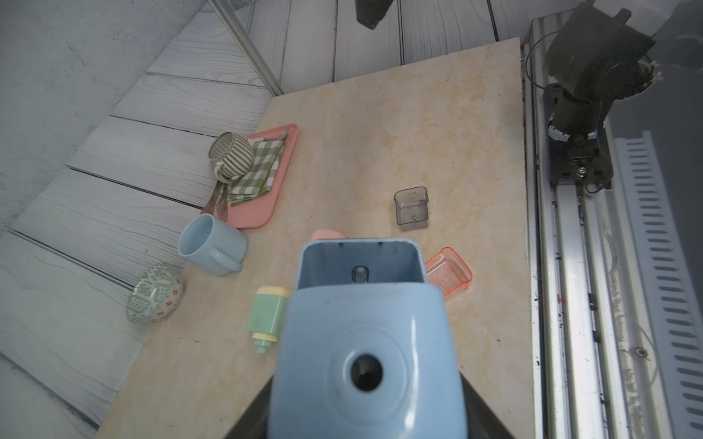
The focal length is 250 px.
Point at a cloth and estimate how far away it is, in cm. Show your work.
Location: (255, 183)
Endpoints: (241, 202), (272, 140)
Apparent span = sqrt((272 - 241)^2 + (202 - 140)^2) = 69 px
Actual span: about 17.3 cm
Distance from the camera = focal length * actual span / apparent span = 250 * 17.3 / 69 = 62.7 cm
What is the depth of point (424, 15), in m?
0.549
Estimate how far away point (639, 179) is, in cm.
32.1
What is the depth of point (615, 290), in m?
0.278
